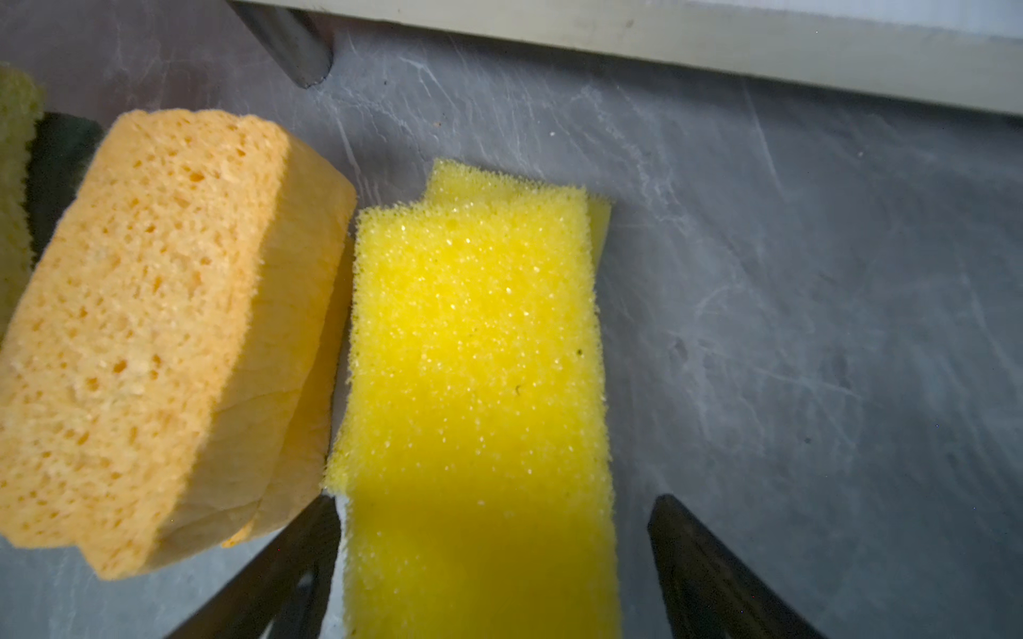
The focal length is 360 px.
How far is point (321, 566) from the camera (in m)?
0.082
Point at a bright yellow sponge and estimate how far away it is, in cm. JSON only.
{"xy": [476, 360], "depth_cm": 9.3}
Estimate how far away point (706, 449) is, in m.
0.123
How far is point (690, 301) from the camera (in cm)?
13.3
